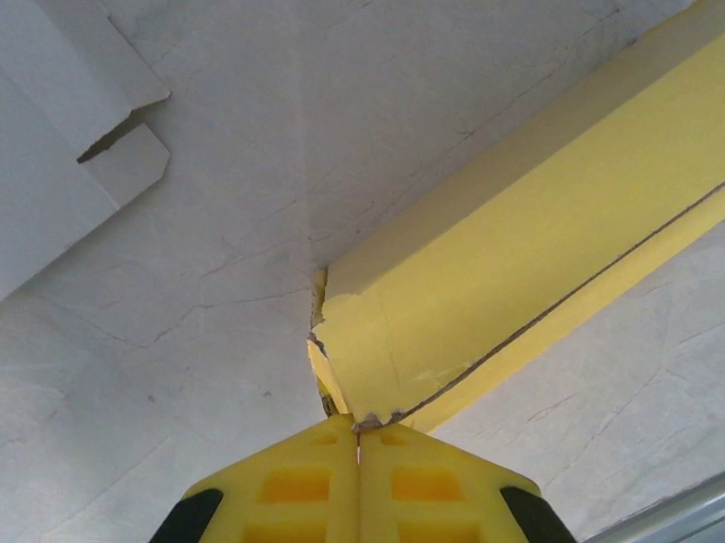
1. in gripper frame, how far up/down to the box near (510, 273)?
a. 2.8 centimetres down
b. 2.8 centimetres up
b
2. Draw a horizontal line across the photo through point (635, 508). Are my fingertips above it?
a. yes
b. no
a
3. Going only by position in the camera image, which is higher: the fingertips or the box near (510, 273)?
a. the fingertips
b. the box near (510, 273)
b
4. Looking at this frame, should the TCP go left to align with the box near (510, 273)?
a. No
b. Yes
a
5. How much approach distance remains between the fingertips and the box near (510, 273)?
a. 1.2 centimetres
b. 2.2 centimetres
b
